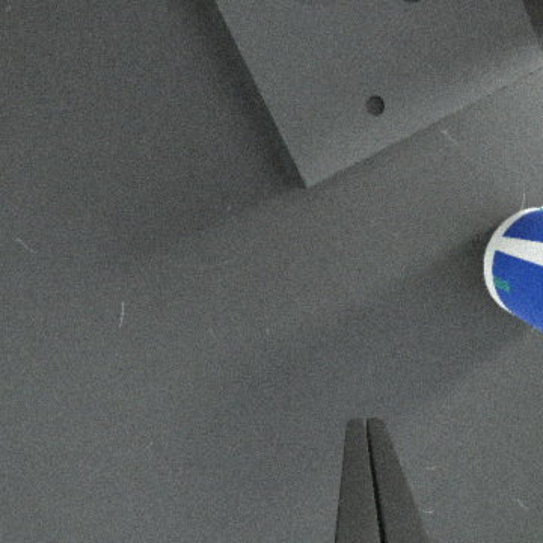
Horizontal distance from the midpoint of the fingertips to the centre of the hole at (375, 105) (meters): 0.073
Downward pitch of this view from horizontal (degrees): 80
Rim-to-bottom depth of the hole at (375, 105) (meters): 0.004
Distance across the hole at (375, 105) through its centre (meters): 0.006
